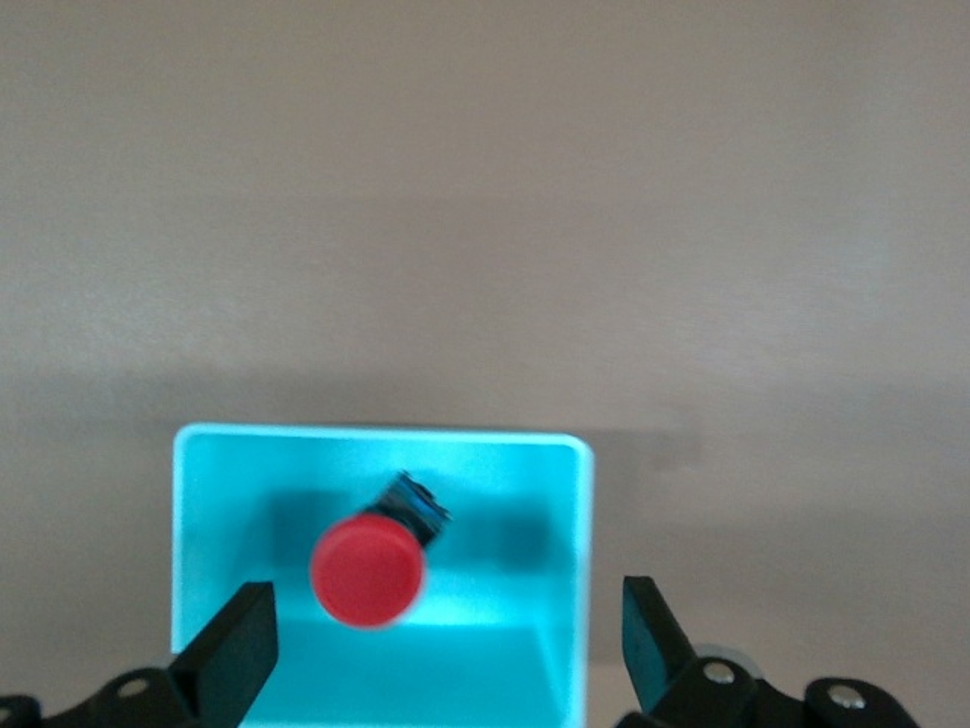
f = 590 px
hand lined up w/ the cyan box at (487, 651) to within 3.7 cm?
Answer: nope
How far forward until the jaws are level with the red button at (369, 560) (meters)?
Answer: approximately 0.025 m
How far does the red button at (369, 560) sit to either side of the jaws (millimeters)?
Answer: 29 mm left
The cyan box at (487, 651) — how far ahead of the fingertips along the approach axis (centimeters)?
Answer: approximately 8.3 cm
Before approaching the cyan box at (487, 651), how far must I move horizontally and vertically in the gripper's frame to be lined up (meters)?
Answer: 0.009 m right, then 0.066 m down
